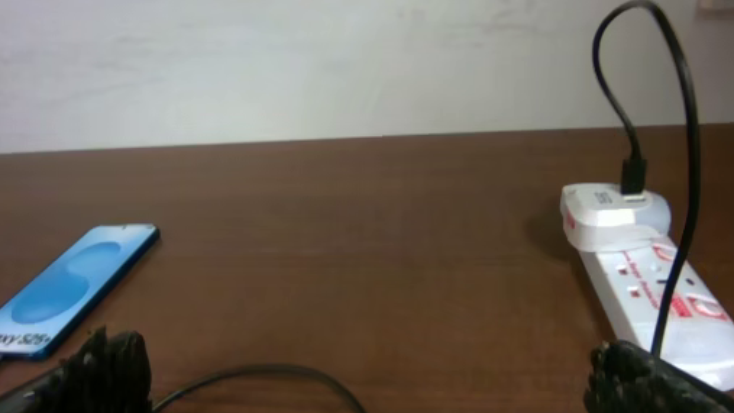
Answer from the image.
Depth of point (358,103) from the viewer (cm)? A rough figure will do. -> 61
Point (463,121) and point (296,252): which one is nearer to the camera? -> point (296,252)
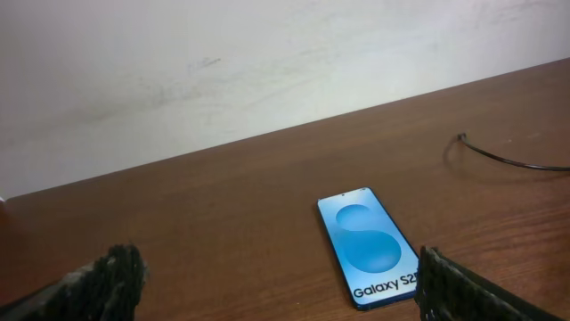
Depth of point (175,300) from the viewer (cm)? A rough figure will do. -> 31
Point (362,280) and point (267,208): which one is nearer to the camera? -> point (362,280)
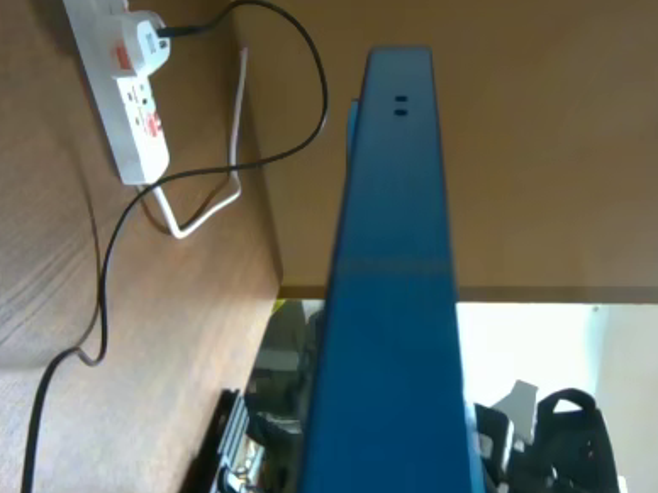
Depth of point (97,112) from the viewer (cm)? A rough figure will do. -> 50
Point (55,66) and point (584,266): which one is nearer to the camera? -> point (55,66)
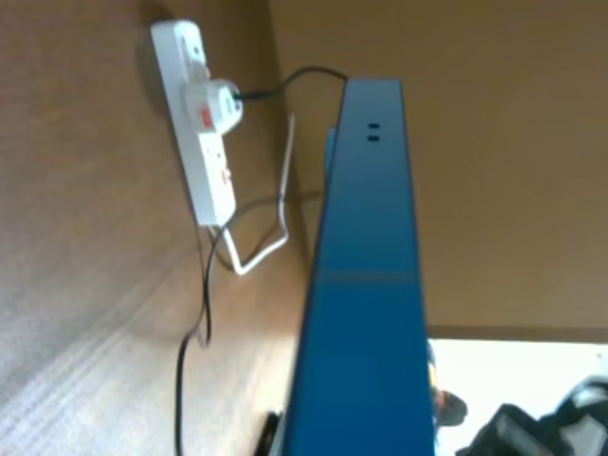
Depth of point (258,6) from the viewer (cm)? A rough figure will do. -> 80
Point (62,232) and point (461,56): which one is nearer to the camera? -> point (62,232)
